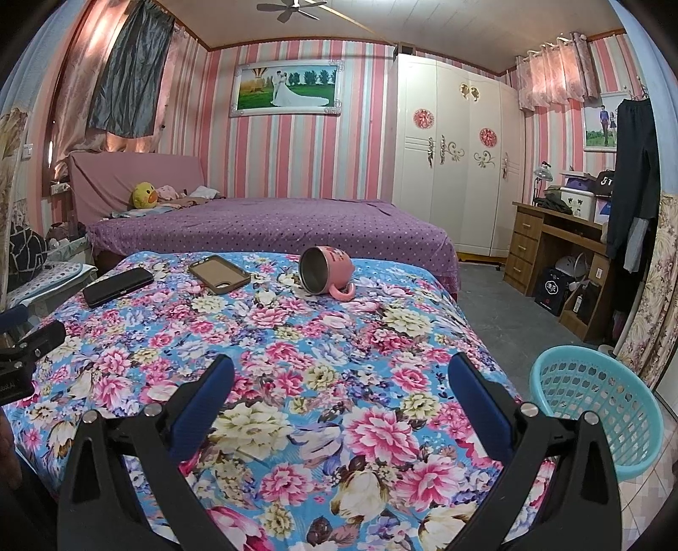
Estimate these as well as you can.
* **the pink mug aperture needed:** 9.2 centimetres
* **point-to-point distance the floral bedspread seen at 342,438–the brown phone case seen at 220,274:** 39.0 centimetres
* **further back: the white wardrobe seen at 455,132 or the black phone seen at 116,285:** the white wardrobe
